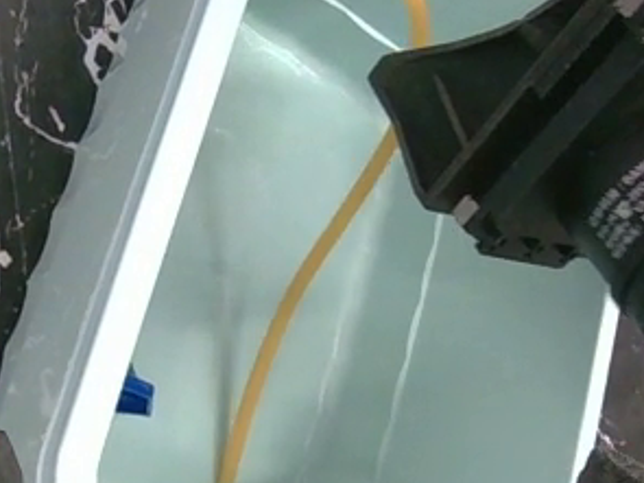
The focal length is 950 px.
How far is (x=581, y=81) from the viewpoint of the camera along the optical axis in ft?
0.911

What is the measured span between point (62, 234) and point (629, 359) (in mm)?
430

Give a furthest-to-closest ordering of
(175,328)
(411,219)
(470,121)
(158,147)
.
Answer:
1. (411,219)
2. (175,328)
3. (470,121)
4. (158,147)

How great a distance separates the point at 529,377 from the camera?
39.5 cm

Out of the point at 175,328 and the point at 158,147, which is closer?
the point at 158,147

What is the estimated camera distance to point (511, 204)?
0.944 feet

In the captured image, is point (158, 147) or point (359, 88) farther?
point (359, 88)

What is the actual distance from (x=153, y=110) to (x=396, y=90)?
0.090 metres

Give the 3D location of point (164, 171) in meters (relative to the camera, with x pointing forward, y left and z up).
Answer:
(0.265, 0.044, 0.019)

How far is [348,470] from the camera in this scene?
44.3 cm

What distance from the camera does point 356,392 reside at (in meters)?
0.460

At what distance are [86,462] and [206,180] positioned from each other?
22.1 cm

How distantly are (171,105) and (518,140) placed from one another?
0.105m

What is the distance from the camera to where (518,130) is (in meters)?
0.291

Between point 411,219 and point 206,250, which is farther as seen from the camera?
point 411,219

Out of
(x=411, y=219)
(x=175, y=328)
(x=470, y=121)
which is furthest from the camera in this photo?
(x=411, y=219)

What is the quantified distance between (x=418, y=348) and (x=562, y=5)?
0.204 meters

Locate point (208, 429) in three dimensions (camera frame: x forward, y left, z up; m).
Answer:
(0.424, 0.052, -0.086)

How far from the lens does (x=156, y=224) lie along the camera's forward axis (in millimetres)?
260

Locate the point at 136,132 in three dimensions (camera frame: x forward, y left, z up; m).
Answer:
(0.317, 0.061, 0.035)

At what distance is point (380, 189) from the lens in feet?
1.663

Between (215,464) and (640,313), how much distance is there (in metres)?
0.224

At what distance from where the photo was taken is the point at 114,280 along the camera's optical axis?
9.89 inches
